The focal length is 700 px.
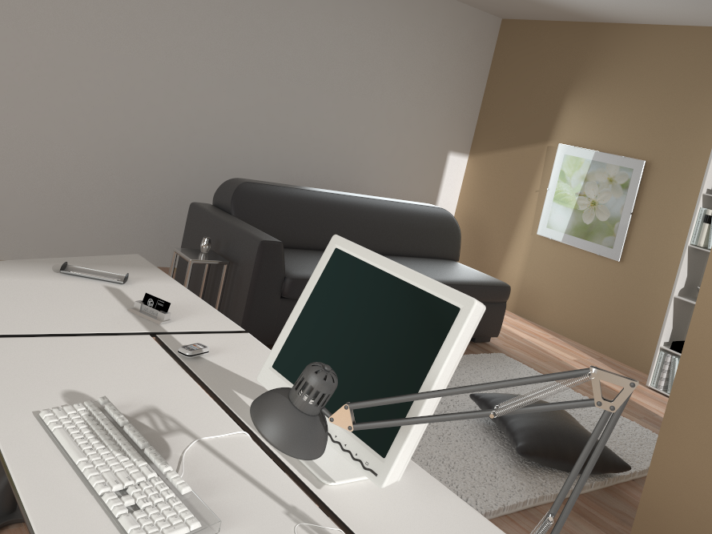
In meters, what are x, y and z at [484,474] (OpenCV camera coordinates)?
(0.55, 0.88, 3.16)

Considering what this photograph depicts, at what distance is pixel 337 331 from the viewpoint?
155 centimetres

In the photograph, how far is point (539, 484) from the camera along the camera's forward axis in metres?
3.18

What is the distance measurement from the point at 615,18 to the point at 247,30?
115 inches

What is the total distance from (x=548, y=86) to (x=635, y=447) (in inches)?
136

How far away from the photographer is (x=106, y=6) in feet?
14.5

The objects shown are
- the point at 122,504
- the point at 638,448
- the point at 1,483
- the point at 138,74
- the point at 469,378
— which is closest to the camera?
the point at 122,504

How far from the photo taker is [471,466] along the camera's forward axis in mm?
3202

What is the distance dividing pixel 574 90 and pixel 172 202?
138 inches

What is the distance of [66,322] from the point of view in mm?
1929

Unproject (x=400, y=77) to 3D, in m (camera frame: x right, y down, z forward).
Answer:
(0.39, -1.66, 6.06)

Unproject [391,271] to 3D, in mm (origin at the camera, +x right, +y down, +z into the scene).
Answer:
(74, 7, 1504)

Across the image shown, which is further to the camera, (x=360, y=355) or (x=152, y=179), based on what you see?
(x=152, y=179)

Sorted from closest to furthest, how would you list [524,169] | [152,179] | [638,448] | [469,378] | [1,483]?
[1,483] → [638,448] → [469,378] → [152,179] → [524,169]

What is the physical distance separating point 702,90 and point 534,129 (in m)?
1.49

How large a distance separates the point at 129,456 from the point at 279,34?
14.6ft

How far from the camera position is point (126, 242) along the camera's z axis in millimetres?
5025

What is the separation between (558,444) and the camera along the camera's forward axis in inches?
130

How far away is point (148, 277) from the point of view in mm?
2500

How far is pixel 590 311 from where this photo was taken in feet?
19.1

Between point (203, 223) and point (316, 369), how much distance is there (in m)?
3.30

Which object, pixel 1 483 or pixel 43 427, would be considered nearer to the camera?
pixel 43 427
